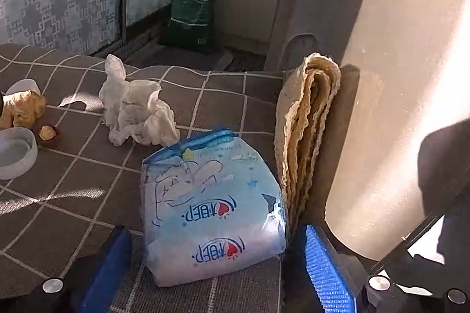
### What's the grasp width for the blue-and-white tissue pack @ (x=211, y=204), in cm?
~5.5 centimetres

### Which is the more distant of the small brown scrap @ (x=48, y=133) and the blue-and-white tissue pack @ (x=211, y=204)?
the small brown scrap

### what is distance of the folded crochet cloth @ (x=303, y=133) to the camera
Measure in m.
~0.148 metres

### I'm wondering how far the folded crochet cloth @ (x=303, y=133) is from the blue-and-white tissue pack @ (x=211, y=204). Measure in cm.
~6.9 centimetres

